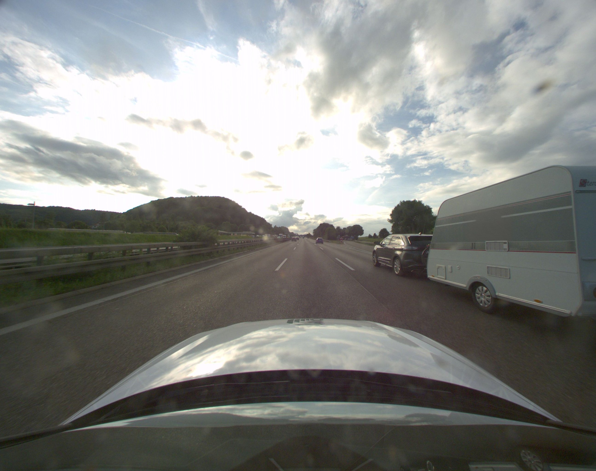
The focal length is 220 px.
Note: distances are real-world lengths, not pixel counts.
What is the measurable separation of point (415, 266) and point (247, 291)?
539 cm

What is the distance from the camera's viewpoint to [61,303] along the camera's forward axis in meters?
5.25

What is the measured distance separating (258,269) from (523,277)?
922 cm

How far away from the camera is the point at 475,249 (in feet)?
15.1

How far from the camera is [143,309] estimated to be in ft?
16.0

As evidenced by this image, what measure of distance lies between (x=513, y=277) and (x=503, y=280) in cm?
20

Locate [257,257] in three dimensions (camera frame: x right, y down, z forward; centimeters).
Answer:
(-343, 177, 1702)

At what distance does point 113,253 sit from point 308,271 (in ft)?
23.5

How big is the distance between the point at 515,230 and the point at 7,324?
9.10 meters

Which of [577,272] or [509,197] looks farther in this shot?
[509,197]

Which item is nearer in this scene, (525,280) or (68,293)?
(525,280)

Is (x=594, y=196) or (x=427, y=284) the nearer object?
(x=594, y=196)

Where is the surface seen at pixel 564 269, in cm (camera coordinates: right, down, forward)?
(356, 47, 302)

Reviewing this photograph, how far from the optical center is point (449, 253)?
5724 mm

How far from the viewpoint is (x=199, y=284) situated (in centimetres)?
738

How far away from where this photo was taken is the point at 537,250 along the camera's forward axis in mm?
3405

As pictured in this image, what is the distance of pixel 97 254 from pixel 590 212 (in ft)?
37.9

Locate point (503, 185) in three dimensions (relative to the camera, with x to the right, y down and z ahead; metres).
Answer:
(3.58, -0.85, 3.96)

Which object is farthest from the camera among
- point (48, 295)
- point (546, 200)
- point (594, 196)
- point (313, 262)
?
point (313, 262)

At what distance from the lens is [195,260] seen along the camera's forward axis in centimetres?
1311

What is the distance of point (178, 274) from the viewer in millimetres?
9547

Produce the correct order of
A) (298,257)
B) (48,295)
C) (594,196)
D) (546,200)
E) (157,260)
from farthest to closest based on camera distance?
(298,257)
(157,260)
(48,295)
(546,200)
(594,196)

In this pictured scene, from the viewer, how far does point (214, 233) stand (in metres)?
16.2
